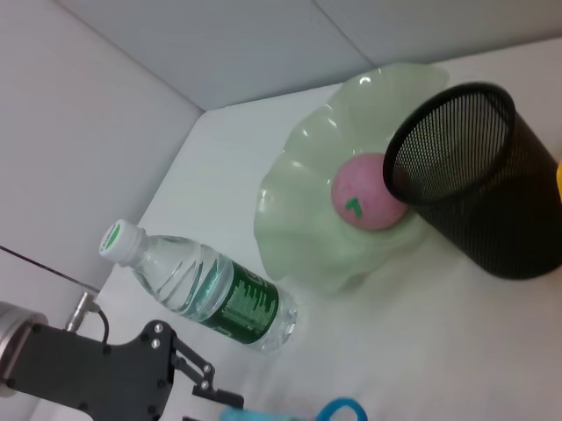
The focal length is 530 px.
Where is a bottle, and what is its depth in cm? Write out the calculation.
Position in the image: (200, 286)
Opposite edges: (105, 236), (292, 330)
Apparent size = sqrt((292 - 105)**2 + (330 - 236)**2) = 209 px
Physical size ~ 17.9 cm
Distance = focal length * physical size / apparent size = 530 * 17.9 / 209 = 45.4 cm
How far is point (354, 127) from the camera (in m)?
0.516
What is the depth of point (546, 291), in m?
0.327
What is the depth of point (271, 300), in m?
0.455
